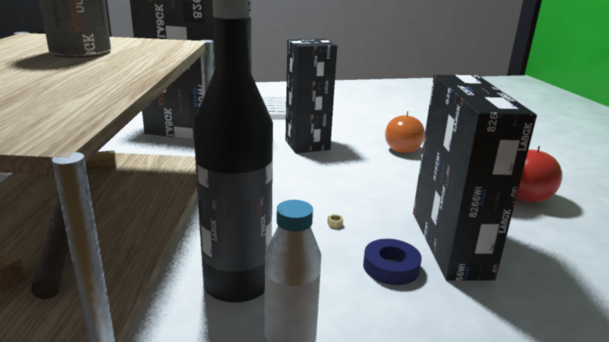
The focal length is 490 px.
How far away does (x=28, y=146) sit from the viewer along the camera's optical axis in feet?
1.149

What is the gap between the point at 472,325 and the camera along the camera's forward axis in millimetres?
493

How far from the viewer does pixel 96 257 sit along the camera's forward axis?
0.366 m

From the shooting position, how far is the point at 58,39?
1.932 ft

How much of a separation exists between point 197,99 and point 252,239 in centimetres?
46.9

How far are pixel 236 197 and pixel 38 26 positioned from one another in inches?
49.46

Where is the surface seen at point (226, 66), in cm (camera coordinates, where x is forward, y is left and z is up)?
(42.7, 6.8, 9.2)

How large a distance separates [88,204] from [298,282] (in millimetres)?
173

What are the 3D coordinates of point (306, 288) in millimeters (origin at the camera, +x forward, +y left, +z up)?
(406, -2, -98)

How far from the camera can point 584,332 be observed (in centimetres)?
48.9

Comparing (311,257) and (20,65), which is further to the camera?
(20,65)

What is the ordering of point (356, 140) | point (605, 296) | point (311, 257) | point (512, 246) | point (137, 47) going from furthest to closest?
point (356, 140)
point (137, 47)
point (512, 246)
point (605, 296)
point (311, 257)

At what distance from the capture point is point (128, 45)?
0.682 meters

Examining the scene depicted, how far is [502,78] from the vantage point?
1.453 meters

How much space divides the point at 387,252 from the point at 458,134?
0.165 metres

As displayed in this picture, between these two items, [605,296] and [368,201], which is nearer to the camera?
[605,296]

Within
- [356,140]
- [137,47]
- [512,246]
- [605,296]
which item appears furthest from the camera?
[356,140]

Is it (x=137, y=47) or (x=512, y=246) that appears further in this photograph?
(x=137, y=47)

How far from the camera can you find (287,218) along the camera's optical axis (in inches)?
15.16

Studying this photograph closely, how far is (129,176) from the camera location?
0.737 m

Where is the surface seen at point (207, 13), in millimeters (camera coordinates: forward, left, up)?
(816, 162, 265)

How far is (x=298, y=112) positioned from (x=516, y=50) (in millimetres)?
1448

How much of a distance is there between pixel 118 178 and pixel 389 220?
0.404m
